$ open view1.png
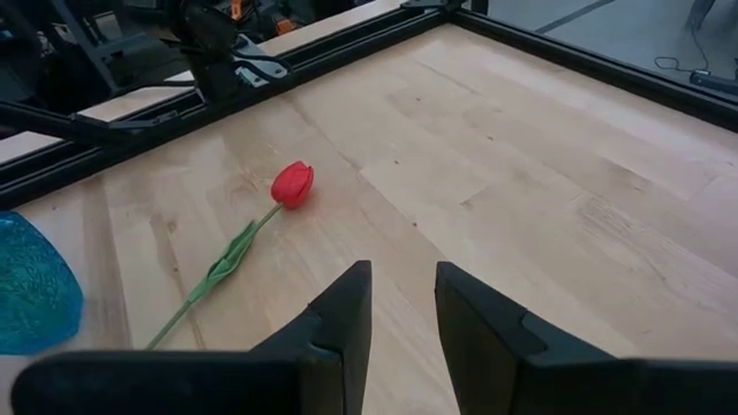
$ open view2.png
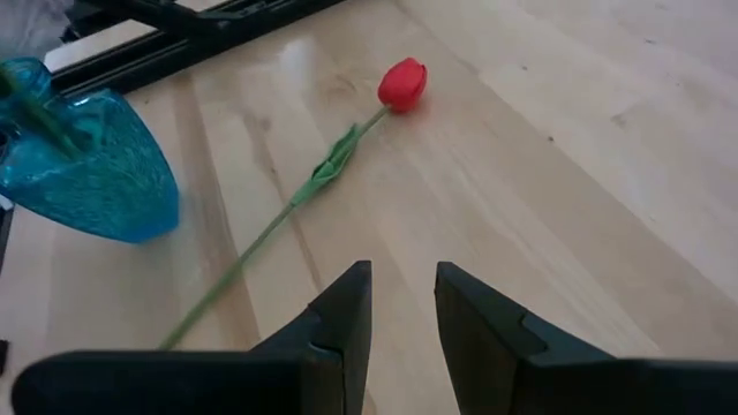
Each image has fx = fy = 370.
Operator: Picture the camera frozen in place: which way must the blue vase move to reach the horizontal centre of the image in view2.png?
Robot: right
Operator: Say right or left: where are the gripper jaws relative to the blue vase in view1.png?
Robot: right
